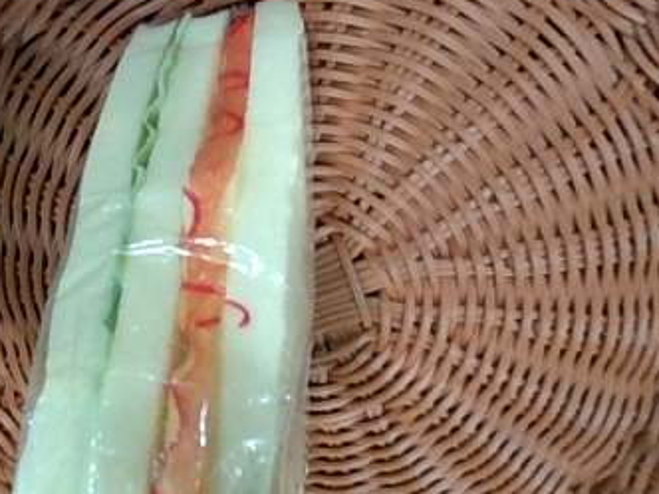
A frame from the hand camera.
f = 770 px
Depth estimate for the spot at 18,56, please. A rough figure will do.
22 cm
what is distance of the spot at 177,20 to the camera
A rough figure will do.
20 cm
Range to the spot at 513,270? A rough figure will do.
22 cm
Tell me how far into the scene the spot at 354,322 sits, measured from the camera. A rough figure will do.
23 cm
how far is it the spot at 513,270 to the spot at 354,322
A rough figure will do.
5 cm
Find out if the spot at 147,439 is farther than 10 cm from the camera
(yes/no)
yes
